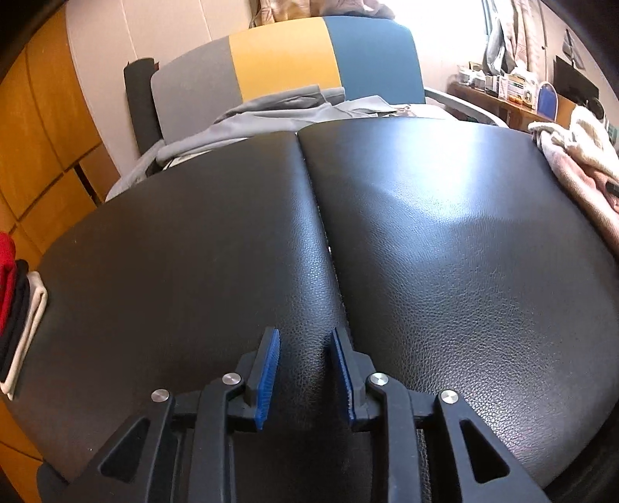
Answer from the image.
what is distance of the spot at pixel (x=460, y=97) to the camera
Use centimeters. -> 84.4 cm
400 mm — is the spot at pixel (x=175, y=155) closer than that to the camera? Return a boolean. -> false
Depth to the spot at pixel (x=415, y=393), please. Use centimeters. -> 6.8 cm
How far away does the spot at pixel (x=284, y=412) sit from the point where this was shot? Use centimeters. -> 9.8 cm
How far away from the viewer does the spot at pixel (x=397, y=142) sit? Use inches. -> 11.0 in
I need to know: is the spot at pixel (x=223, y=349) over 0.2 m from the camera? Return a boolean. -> false
